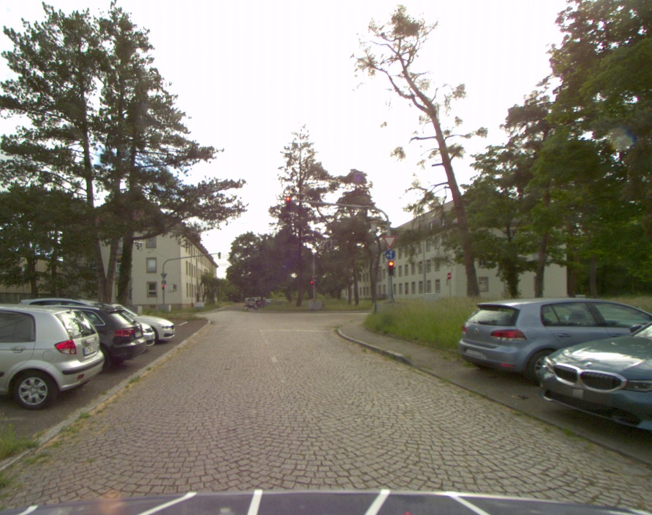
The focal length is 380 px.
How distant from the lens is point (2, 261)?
1631 inches

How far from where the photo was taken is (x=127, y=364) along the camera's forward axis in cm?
715

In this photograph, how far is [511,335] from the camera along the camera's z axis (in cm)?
687

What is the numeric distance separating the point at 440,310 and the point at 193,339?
978cm

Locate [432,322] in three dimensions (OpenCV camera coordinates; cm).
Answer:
(331, 214, 1279)

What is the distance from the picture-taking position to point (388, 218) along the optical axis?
4389 centimetres

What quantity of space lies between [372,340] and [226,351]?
5169 millimetres

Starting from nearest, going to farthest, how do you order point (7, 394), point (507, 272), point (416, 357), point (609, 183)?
point (7, 394) → point (416, 357) → point (609, 183) → point (507, 272)

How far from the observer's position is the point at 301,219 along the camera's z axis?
47.8m

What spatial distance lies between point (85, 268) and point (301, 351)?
45.4 m

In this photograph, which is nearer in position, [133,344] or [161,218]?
[133,344]

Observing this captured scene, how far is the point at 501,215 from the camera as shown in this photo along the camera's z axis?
106 feet

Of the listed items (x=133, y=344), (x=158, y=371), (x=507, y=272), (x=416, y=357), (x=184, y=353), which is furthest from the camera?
(x=507, y=272)

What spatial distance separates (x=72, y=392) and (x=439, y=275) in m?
63.2

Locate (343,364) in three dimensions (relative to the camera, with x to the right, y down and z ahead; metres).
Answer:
(0.37, 2.64, 9.22)

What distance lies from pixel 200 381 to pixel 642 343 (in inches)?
276

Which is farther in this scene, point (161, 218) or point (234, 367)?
point (161, 218)

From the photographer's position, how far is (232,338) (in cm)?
1517

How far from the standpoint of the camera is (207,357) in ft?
33.2

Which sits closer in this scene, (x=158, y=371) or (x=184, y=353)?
(x=158, y=371)

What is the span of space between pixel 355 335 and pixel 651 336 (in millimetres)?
9968

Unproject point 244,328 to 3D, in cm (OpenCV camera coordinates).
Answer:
(-456, 389, 2009)

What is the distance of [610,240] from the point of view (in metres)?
23.3
